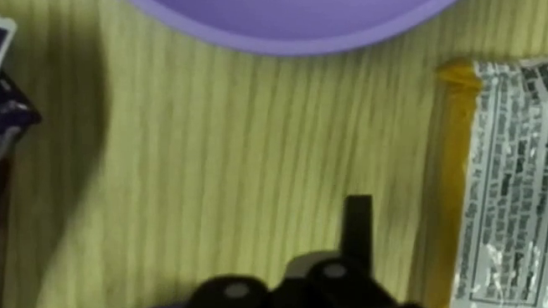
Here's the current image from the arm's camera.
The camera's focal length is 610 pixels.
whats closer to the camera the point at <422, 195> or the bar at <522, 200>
the bar at <522, 200>
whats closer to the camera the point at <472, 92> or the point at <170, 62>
the point at <472, 92>
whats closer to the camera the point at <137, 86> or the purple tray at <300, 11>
the purple tray at <300, 11>
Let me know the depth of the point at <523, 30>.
approx. 16.2 cm
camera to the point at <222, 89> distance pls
approx. 17.9 cm
